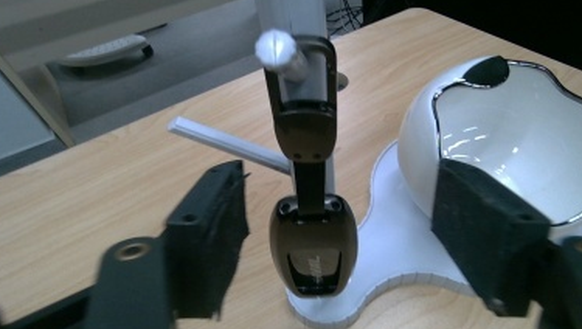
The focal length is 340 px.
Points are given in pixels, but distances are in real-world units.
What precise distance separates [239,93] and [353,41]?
189 millimetres

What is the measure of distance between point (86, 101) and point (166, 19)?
0.601 meters

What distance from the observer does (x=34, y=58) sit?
1.147 metres

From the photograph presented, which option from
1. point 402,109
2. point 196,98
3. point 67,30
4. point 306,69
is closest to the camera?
point 306,69

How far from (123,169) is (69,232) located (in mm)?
77

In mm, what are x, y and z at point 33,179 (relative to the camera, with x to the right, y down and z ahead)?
(-269, 15, 362)

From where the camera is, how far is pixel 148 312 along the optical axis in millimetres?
52

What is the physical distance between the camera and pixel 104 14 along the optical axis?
1.166 m

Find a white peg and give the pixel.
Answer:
(277,48)

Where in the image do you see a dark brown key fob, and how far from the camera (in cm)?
[312,247], 14.8 cm

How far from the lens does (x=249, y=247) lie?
0.911 ft

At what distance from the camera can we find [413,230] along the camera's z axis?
256 millimetres

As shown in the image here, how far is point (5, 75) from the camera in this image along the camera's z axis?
3.708 feet

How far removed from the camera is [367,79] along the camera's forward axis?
1.373 ft

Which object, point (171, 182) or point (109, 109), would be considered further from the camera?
point (109, 109)

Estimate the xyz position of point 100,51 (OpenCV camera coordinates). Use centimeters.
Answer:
(-91.1, -53.9, 164.4)

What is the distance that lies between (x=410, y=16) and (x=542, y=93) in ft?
1.103

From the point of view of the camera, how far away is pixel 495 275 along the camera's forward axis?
71 millimetres

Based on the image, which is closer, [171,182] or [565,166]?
[565,166]
